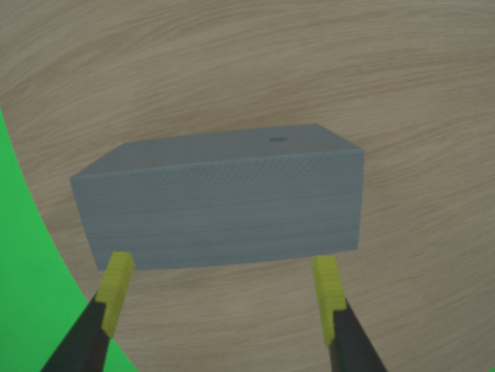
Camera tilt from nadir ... 20°
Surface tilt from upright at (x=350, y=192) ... 90°
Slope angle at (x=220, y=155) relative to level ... 89°
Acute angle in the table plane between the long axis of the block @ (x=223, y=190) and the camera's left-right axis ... 5°
